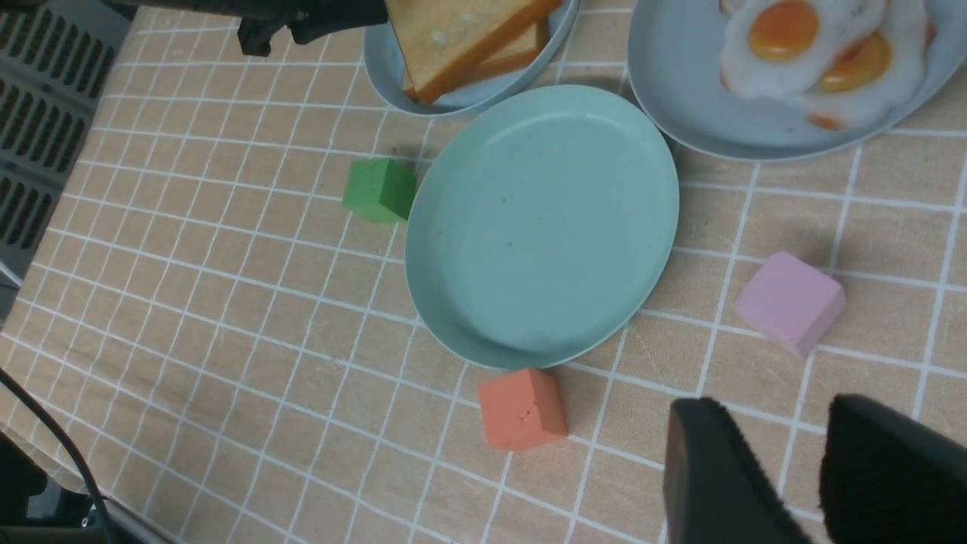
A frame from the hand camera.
In the real world, how wide is the orange-red block? Tell me briefly.

Around 0.045m across.

In the real world, how wide is the pink cube @ <790, 303>? Tell me briefly.

Around 0.042m across.

In the real world, how wide is the green cube @ <381, 186>? Tell me briefly.

Around 0.048m across.

ok so the pink cube @ <790, 303> and the green cube @ <381, 186>, which one is further away from the camera in this shot
Tell me briefly.

That would be the green cube.

